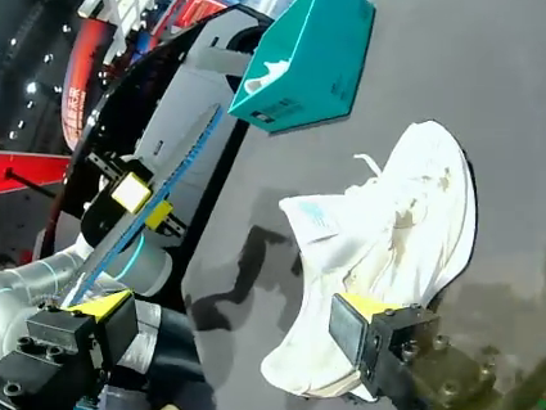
### In three-dimensional space, how far apart are point (341, 106) and the shoe at pixel (388, 230) in centimetres? Tell me briefly.
~32.5 centimetres

### Need to know the nearer one: point (341, 106) or the shoe at pixel (388, 230). Tell me briefly.
The nearer one is the shoe at pixel (388, 230).

### Depth of point (437, 346) from the viewer in centimetres? Tell me briefly.
Roughly 6.4 centimetres from the viewpoint.

### Is point (127, 31) at less than 1000 centimetres from the camera? (yes/no)
Yes.

### Give the depth of point (44, 165) relative to the camera. Report lengths in centimetres. Tell me briefly.
About 439.1 centimetres from the camera.

### Out of point (73, 23) and point (442, 196), which one is the farther away? Tell me briefly.
Point (73, 23) is further away.

### Guess how far point (299, 354) is from the lens. Report lengths in centimetres. Tell me briefly.
The depth is 21.1 centimetres.

### Point (44, 165) to point (437, 346), how far in centimetres? Tell me briefly.
Approximately 670.0 centimetres.

